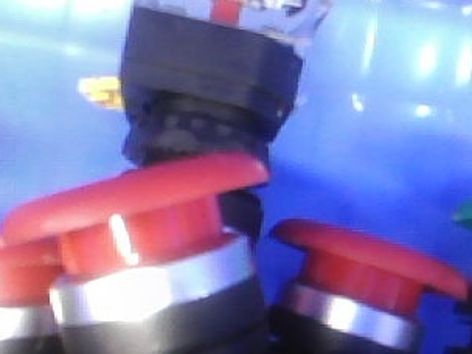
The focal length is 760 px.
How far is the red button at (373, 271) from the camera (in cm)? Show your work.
Real size ≈ 3.4 cm
Opposite edges: (285, 243), (458, 299)
Size in pixels = √((458 - 285)² + (299 - 243)²) = 182 px
Distance = focal length × real size / size in pixels = 760 × 3.4 / 182 = 14.2 cm
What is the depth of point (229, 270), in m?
0.102
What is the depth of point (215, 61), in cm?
13.9
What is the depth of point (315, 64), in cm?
16.9
